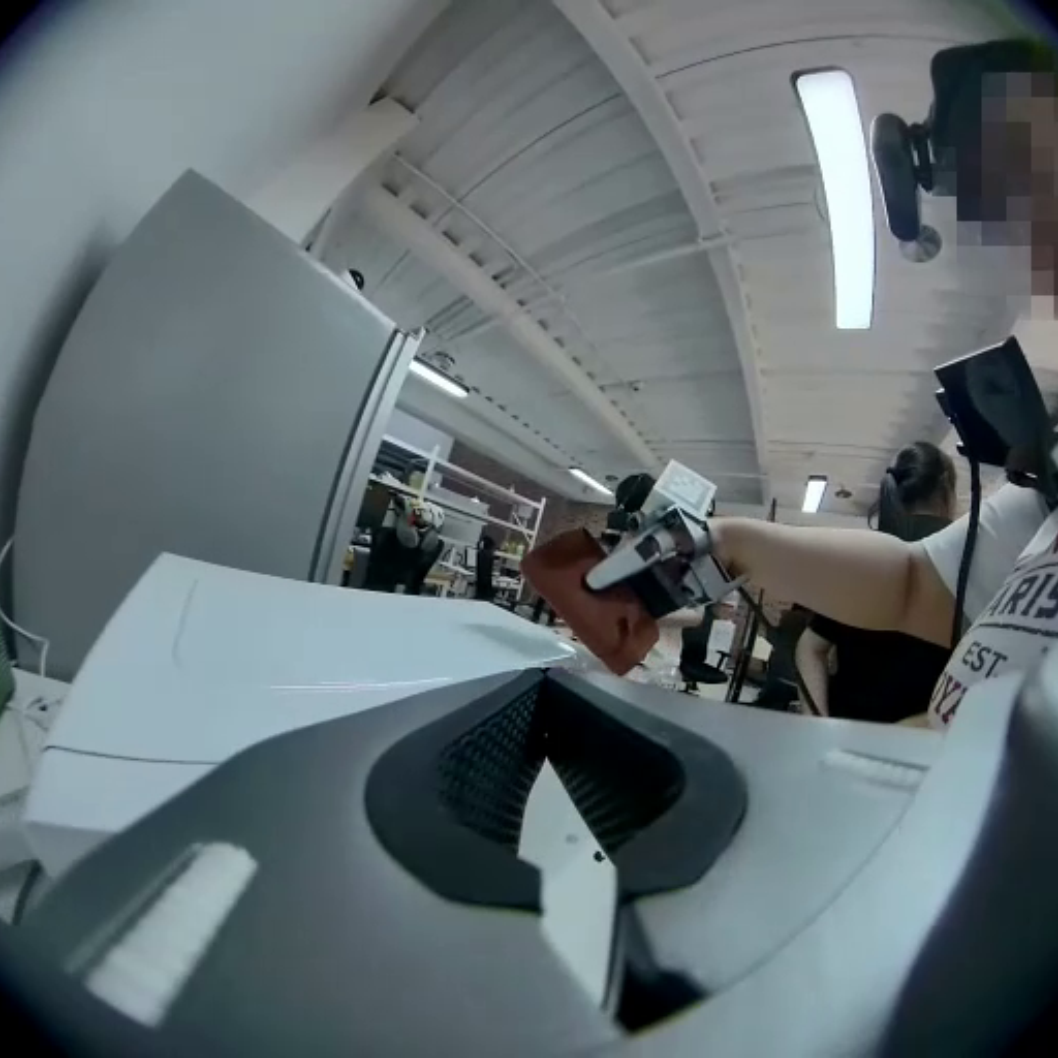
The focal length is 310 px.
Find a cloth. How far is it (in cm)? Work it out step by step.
Pixel: (575, 598)
Opposite edges: (547, 540), (639, 662)
Size in pixels = sqrt((639 - 547)**2 + (662 - 540)**2) = 153 px
Physical size ~ 15.5 cm
Distance = focal length * physical size / size in pixels = 310 * 15.5 / 153 = 31.4 cm
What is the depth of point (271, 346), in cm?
37.4
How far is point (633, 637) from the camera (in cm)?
29.0
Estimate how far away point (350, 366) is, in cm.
50.4
